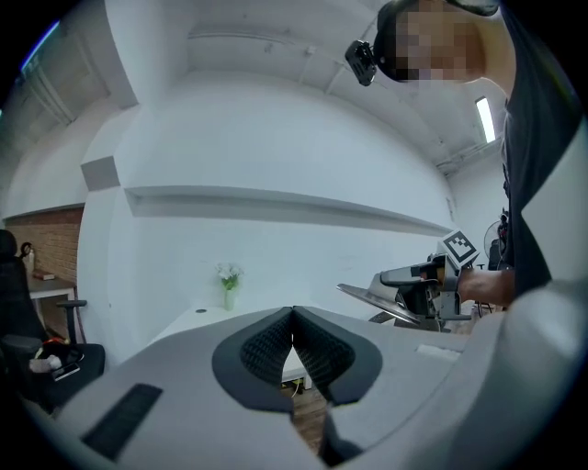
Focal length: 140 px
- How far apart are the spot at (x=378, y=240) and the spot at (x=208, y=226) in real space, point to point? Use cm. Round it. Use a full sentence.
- The spot at (x=378, y=240) and the spot at (x=208, y=226) are 149 centimetres apart.
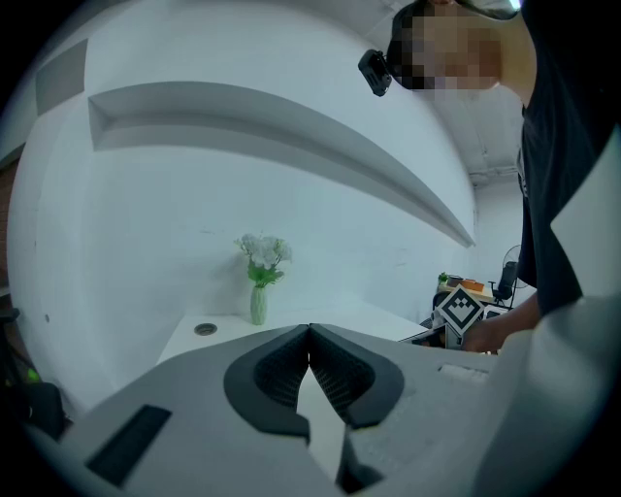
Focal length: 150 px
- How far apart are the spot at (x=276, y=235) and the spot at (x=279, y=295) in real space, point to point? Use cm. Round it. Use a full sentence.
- The spot at (x=276, y=235) and the spot at (x=279, y=295) are 23 centimetres apart.
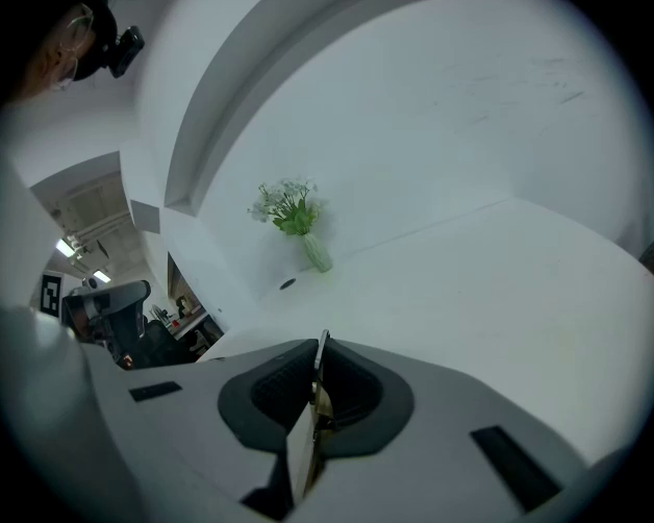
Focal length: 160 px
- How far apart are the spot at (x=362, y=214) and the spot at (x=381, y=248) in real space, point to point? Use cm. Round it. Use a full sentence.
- The spot at (x=362, y=214) and the spot at (x=381, y=248) are 11 centimetres apart.
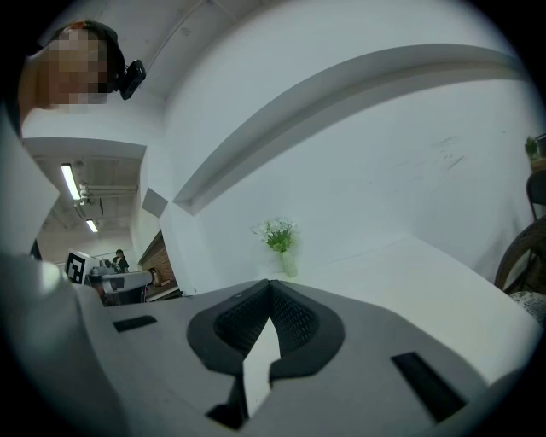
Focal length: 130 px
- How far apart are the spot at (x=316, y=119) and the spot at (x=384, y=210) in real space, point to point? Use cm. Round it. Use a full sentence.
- The spot at (x=316, y=119) and the spot at (x=384, y=210) are 50 centimetres apart.
